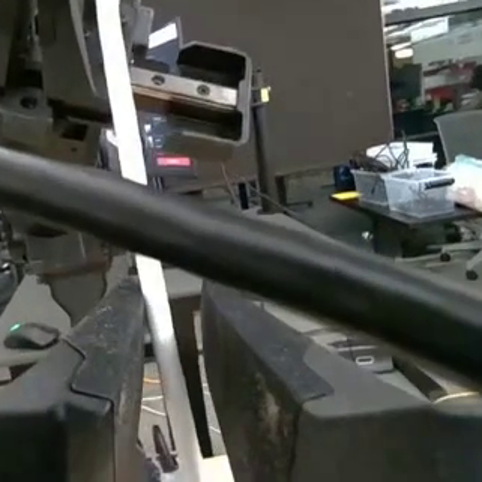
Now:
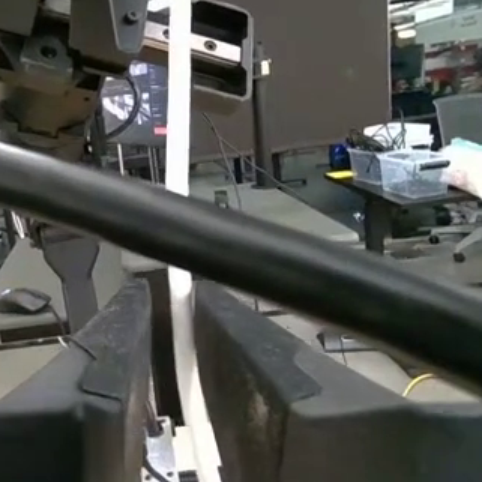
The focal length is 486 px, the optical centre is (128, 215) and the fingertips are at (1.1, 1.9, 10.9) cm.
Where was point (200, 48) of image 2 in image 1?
[191, 93]
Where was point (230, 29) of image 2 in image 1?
[225, 72]
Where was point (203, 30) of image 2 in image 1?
[194, 74]
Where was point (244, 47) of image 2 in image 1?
[240, 90]
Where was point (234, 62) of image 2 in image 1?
[230, 106]
